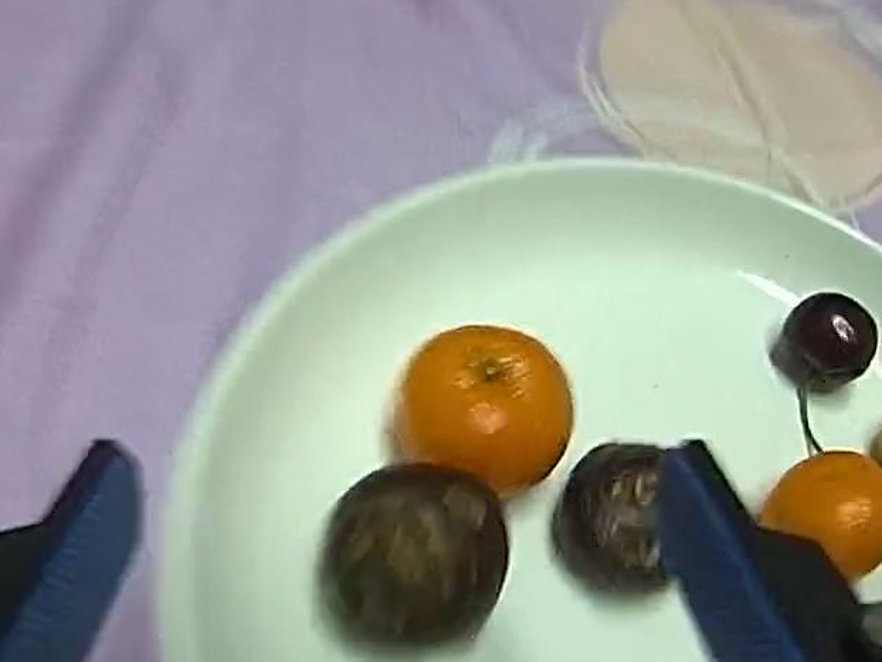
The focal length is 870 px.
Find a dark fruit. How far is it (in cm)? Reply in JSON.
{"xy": [417, 553], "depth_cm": 18.0}
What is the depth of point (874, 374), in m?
0.250
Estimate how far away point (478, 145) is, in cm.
32.3
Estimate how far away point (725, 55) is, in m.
0.380
